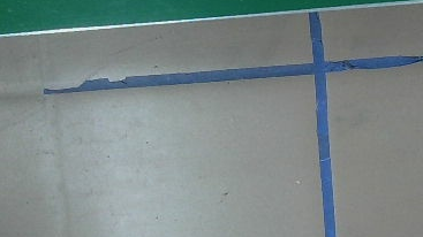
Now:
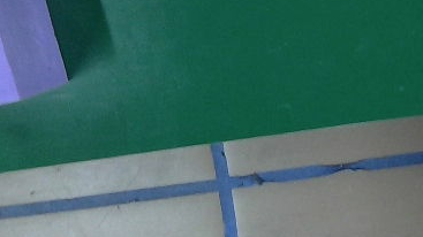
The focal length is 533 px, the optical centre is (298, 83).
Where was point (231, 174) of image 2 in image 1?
[326, 59]
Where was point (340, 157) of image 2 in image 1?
[419, 49]
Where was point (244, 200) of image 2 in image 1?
[336, 83]
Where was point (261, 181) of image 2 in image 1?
[350, 67]
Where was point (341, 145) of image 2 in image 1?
[421, 39]
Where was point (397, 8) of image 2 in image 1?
out of view
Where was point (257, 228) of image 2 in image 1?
[344, 108]
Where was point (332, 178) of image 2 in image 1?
[411, 68]
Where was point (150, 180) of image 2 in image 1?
[257, 60]
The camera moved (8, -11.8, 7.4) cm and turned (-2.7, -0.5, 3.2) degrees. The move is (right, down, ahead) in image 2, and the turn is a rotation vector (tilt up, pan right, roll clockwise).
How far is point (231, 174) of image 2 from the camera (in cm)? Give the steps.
In image 1: (326, 59)
Lens distortion: small
Without the rotation = (326, 59) rotated by (2.7, 0.5, -3.2) degrees = (329, 32)
Disparity in y = 32 - 174 = -142 px
Pixels from centre = 32 - 83 = -51 px
Depth = (focal length * move down - pixels from centre * move ahead) / disparity = (533 * (-11.8) - (-51) * 7.4) / (-142) = (-6289.4 - (-377.4)) / (-142) = -5912 / (-142) = 41.6 cm
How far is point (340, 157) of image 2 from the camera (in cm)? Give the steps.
In image 1: (419, 49)
Lens distortion: small
Without the rotation = (419, 49) rotated by (2.7, 0.5, -3.2) degrees = (422, 17)
Disparity in y = 17 - 157 = -140 px
Pixels from centre = 17 - 83 = -66 px
Depth = (focal length * move down - pixels from centre * move ahead) / disparity = (533 * (-11.8) - (-66) * 7.4) / (-140) = (-6289.4 - (-488.4)) / (-140) = -5801 / (-140) = 41.4 cm
